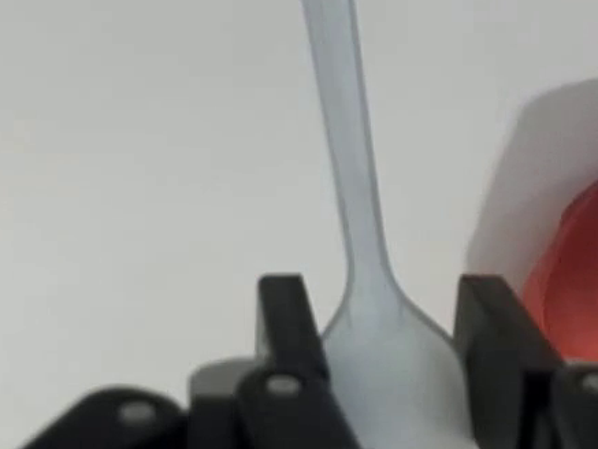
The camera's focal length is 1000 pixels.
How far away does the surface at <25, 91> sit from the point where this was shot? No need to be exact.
About 14in
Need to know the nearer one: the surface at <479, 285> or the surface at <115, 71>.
The surface at <479, 285>
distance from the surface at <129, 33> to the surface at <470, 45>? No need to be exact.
About 4in
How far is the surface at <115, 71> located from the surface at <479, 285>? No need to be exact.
About 8in
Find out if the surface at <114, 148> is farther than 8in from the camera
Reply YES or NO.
YES
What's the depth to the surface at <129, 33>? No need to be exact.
About 13in
